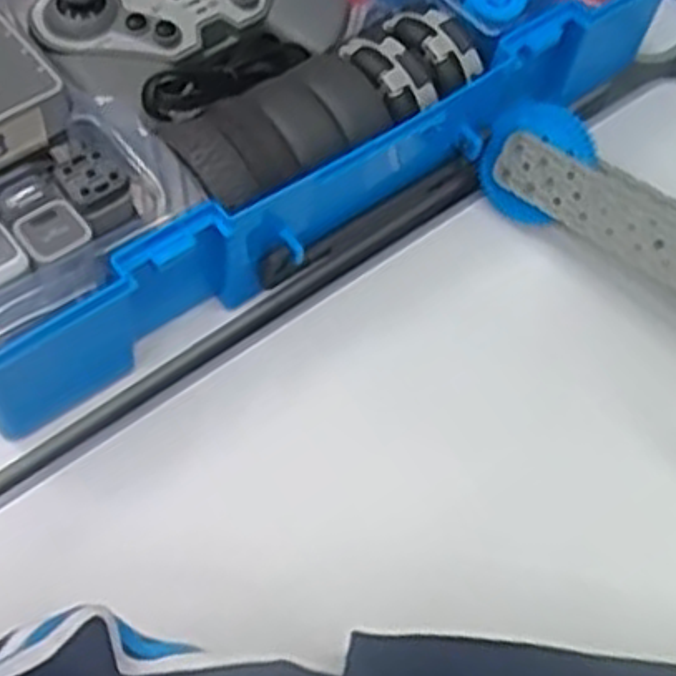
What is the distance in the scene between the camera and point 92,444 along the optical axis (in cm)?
40.5

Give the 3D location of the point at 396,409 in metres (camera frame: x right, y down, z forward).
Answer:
(0.022, 0.028, 0.425)

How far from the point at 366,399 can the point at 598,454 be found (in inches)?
3.62

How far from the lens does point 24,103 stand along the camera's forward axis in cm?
38.9

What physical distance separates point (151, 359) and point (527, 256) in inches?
6.64

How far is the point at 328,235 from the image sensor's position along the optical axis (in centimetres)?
43.7

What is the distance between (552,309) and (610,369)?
3.3cm

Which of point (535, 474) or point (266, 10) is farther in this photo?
point (266, 10)

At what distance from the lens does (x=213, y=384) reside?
1.389ft

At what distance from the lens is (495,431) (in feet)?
1.398

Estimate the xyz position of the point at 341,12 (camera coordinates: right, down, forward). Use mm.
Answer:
(2, -156, 486)

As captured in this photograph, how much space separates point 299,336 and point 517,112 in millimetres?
140

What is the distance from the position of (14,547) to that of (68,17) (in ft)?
0.740

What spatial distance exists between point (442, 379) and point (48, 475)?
0.161 meters

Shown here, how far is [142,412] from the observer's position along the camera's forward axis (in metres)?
0.413

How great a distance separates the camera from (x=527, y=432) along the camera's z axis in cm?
42.7

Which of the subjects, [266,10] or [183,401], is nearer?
[183,401]

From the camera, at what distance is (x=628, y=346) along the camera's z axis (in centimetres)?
44.4

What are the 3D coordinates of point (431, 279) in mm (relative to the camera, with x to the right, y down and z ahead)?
(40, -26, 456)

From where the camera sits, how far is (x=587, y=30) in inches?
18.09

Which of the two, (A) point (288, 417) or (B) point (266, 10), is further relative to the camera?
(B) point (266, 10)
